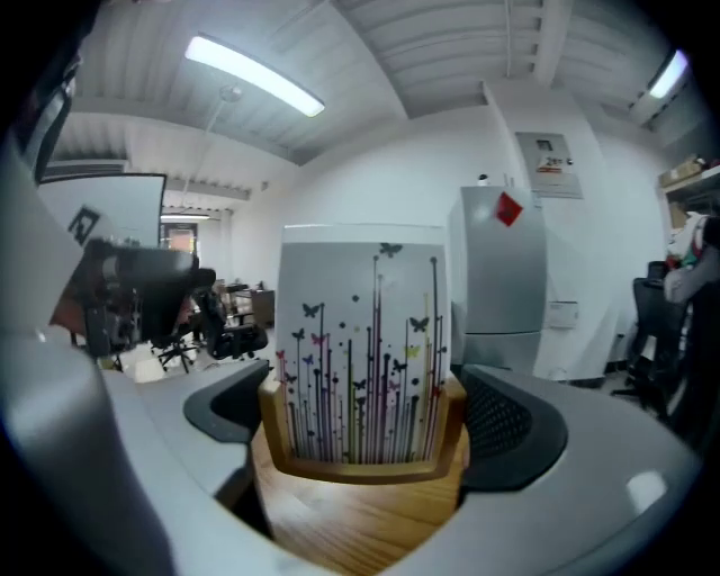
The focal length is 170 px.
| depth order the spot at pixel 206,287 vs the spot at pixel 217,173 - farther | The spot at pixel 217,173 |
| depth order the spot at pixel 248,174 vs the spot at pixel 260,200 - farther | The spot at pixel 260,200 |
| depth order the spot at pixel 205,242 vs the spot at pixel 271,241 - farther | The spot at pixel 205,242 |
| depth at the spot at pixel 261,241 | 2.81 m |
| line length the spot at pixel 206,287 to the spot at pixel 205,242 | 3.21 m |
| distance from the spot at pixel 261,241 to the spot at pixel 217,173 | 1.43 m |
